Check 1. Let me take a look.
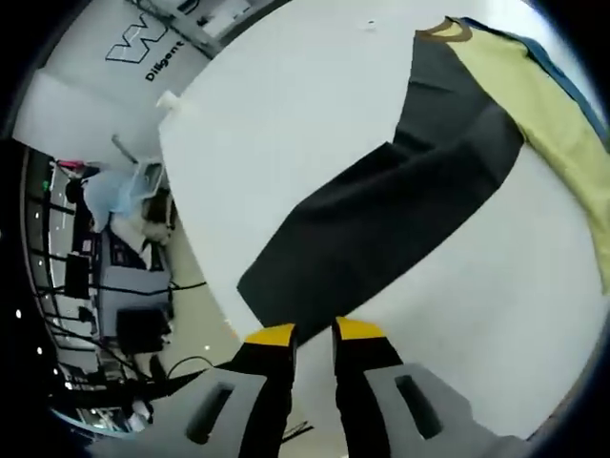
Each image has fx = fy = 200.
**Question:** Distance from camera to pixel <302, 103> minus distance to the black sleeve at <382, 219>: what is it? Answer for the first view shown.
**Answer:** 6.8 cm

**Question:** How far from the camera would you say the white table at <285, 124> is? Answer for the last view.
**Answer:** 21.7 cm

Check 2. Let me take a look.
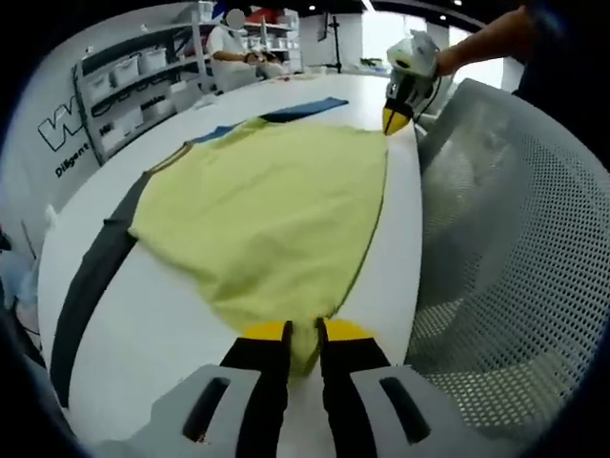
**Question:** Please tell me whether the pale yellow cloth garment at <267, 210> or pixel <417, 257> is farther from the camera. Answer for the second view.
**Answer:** the pale yellow cloth garment at <267, 210>

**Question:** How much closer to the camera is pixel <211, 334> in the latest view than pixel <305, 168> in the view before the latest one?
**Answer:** 7.5 cm

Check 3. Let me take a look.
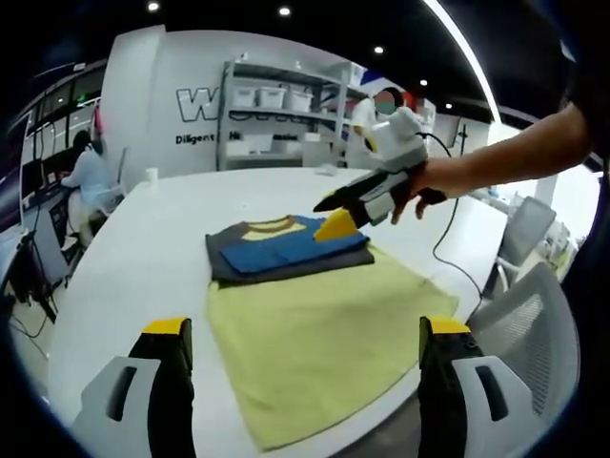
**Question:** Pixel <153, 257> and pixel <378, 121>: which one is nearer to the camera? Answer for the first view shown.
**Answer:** pixel <378, 121>

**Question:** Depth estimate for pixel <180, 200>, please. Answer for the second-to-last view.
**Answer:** 21.8 cm

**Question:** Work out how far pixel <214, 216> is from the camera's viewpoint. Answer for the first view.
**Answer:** 23.8 cm

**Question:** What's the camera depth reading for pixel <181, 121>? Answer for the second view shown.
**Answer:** 63.9 cm

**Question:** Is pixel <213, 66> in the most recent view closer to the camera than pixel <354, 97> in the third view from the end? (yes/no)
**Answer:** no

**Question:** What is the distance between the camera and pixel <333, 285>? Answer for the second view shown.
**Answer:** 13.8 cm

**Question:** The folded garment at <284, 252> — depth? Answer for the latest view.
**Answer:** 37.7 cm

